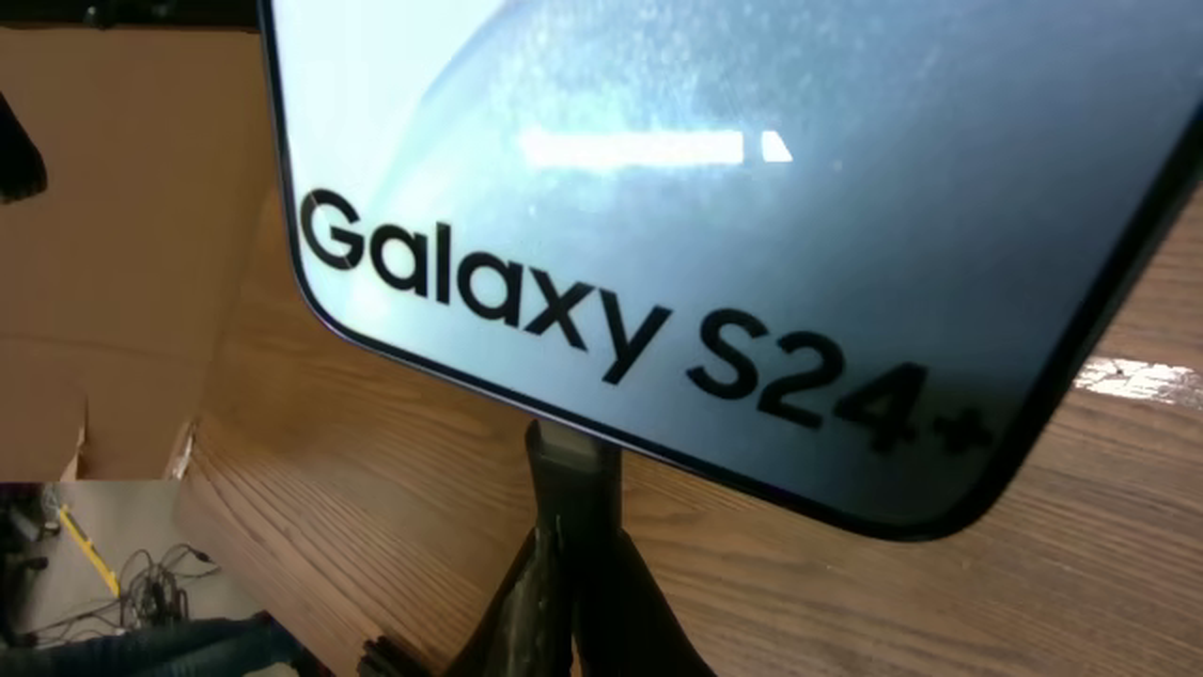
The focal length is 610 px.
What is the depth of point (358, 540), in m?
0.560
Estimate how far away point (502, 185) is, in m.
0.051
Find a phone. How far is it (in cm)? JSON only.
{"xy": [758, 228], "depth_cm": 4.4}
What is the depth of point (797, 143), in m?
0.040
